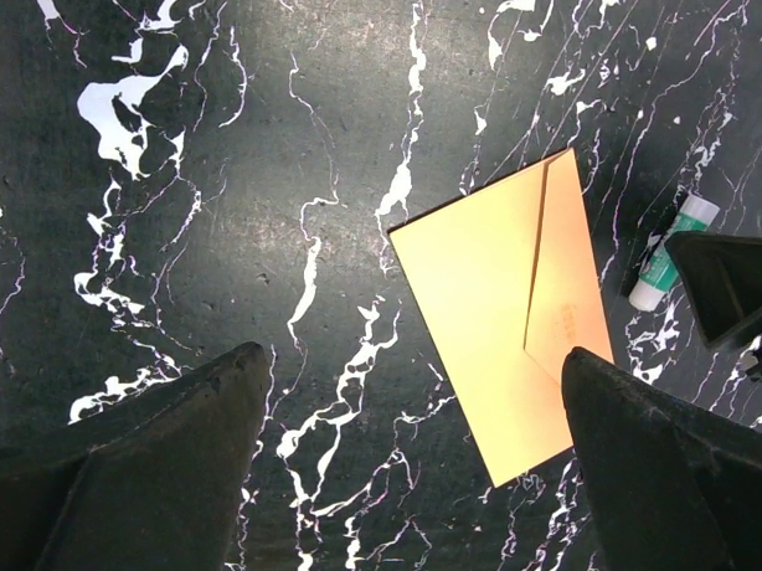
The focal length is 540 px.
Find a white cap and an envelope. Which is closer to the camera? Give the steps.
White cap: pixel (648, 296), depth ≈ 33.7 cm
Envelope: pixel (494, 255), depth ≈ 30.3 cm
Compare the depths: 30.3 < 33.7
Closer: envelope
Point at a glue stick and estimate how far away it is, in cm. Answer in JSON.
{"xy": [699, 211], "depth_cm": 31.9}
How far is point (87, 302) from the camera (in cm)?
24.5
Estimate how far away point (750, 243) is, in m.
0.27
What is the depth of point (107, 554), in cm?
7.5
